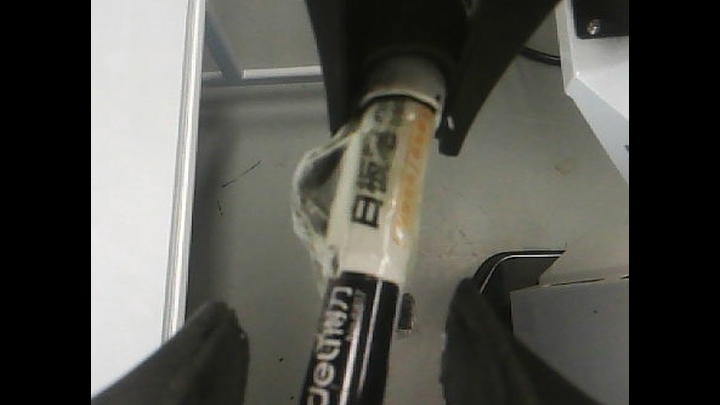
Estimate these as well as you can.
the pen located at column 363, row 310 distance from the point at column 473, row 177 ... 1.086 m
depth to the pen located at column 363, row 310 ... 0.108 m
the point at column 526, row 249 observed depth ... 1.120 m
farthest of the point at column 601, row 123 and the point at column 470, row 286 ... The point at column 601, row 123
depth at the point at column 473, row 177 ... 1.169 m
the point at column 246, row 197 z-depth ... 1.171 m
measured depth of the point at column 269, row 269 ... 1.125 m
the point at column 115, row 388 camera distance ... 0.085 m
